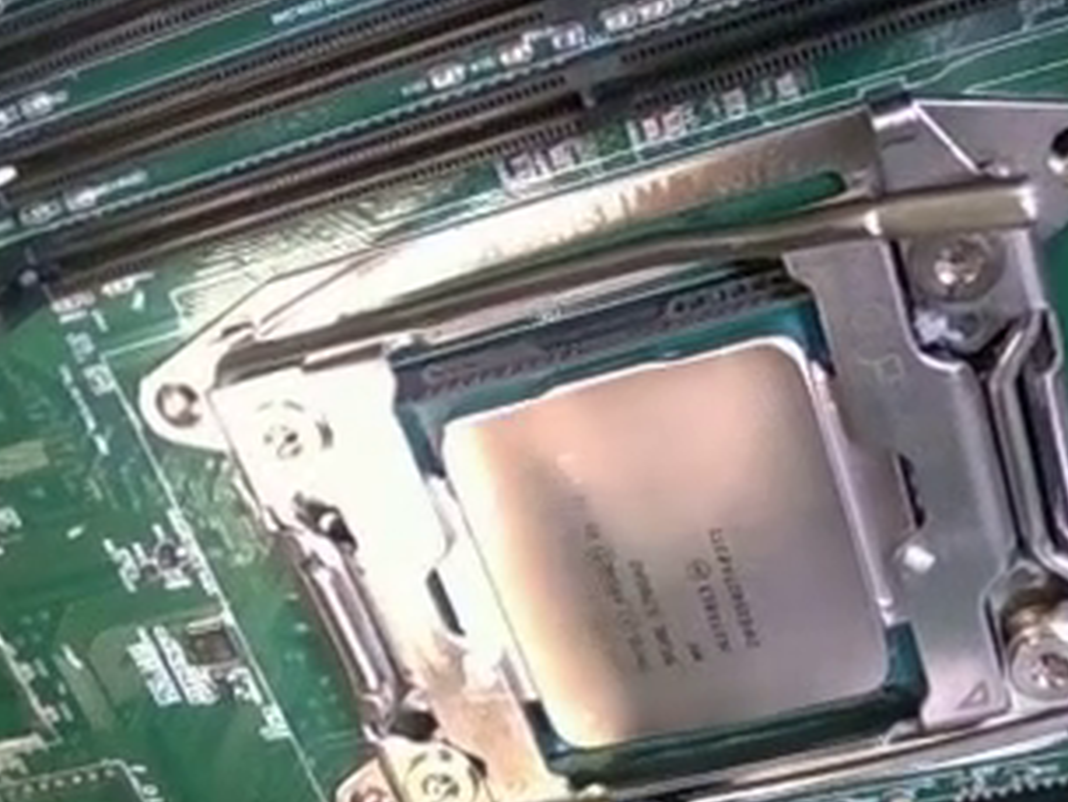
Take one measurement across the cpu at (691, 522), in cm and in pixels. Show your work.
Physical size ≈ 4.6 cm
Opposite edges: (476, 598), (886, 454)
Size in pixels = √((886 − 476)² + (598 − 454)²) = 435 px
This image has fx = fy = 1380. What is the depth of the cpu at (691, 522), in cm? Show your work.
Depth = focal length × physical size / size in pixels = 1380 × 4.6 / 435 = 14.6 cm
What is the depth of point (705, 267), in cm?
13.2
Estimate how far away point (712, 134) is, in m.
0.129
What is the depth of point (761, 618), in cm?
14.4
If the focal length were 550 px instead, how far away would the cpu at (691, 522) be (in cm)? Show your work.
Depth = focal length × physical size / size in pixels = 550 × 4.6 / 435 = 5.8 cm
